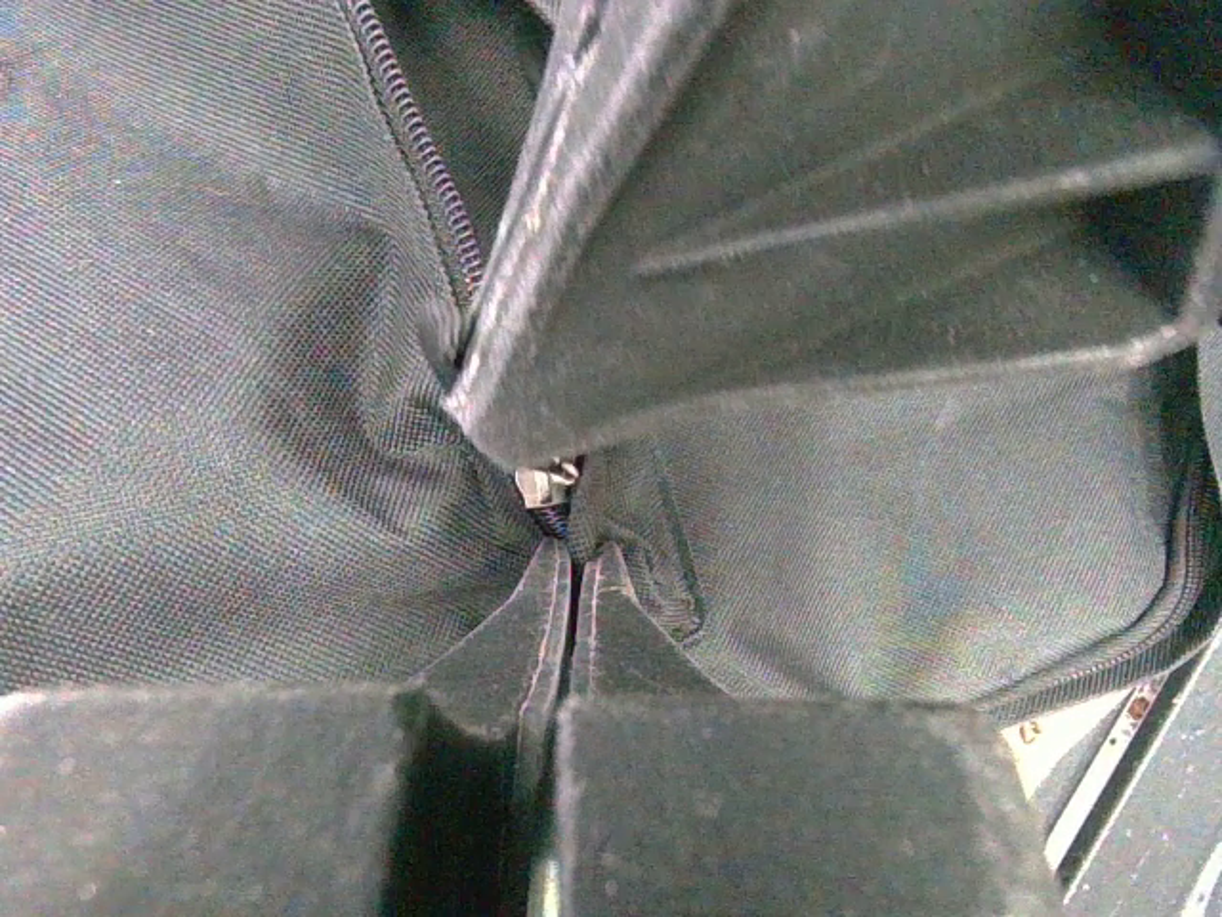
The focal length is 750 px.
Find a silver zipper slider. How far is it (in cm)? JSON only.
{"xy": [545, 488], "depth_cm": 14.5}
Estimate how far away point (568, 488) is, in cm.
14.7
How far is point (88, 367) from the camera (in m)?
0.127
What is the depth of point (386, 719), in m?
0.036
